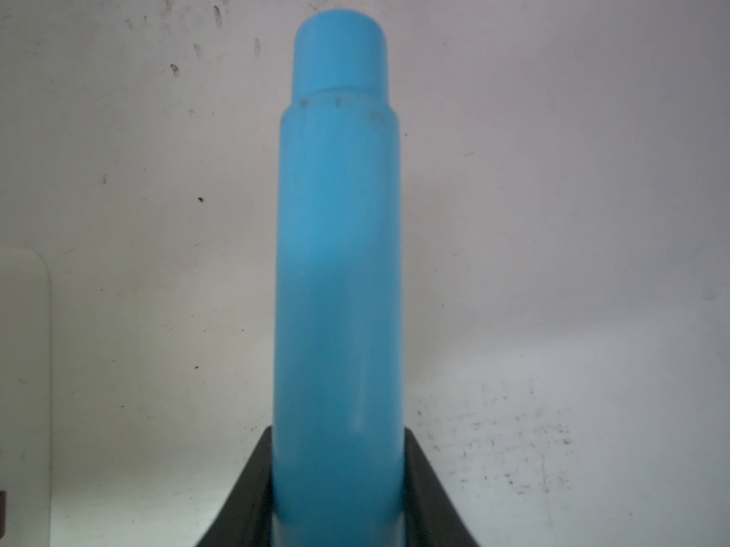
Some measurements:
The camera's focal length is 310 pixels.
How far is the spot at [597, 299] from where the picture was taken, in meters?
About 0.147 m
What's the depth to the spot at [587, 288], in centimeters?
About 14.8 cm
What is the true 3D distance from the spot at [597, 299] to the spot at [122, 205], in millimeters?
About 258 mm
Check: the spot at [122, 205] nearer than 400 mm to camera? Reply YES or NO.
YES
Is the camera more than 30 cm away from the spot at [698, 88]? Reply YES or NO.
NO
